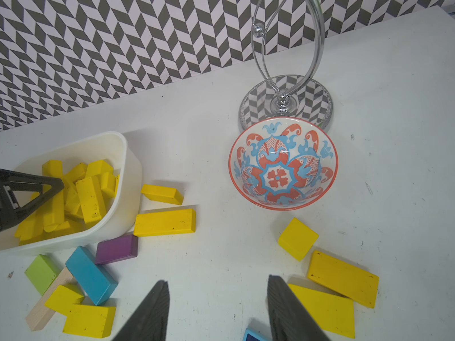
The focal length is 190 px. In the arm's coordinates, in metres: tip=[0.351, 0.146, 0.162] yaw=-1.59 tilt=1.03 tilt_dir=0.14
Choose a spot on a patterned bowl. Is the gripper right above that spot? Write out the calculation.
Patterned bowl: pixel (283, 162)
Spot straight below the gripper: (243, 295)
Gap right in the image ~ 0.074 m
Gap up in the image ~ 0.153 m
Image right, in the arm's axes = (cos(yaw), sin(yaw)) = (cos(-1.59), sin(-1.59)) = (-0.019, -1.000)
Image up, in the arm's axes = (-sin(yaw), cos(yaw)) = (1.000, -0.019)
Move = gap right * image right + gap up * image up = 0.074 * (-0.019, -1.000) + 0.153 * (1.000, -0.019) = (0.152, -0.077) m
Target = tip + move = (0.351, 0.146) + (0.152, -0.077) = (0.503, 0.069) m
Length of the move = sqrt(0.152**2 + (-0.077)**2) = 0.170 m
Lined up (within 0.02 m)? 0.170 >= 0.02, so no
